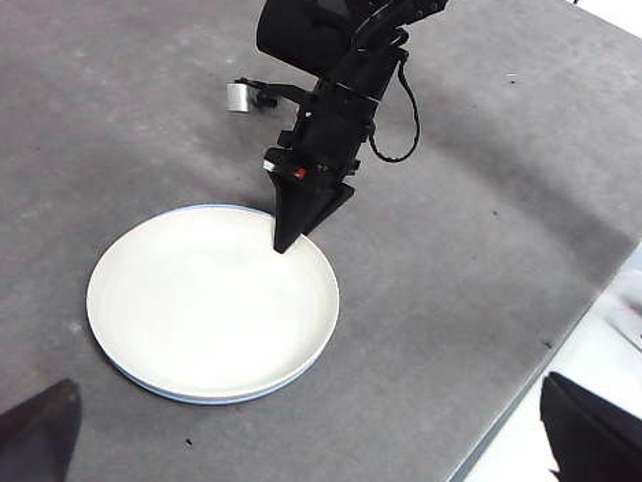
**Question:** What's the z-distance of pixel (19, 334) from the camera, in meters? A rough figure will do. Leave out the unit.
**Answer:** 0.49

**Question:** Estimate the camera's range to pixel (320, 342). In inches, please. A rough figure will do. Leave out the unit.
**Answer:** 20

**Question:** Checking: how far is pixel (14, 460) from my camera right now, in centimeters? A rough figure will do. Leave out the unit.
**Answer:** 10

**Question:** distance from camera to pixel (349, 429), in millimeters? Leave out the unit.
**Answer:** 481

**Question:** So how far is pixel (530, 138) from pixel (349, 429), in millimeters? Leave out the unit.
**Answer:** 454

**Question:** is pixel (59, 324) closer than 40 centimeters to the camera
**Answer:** No

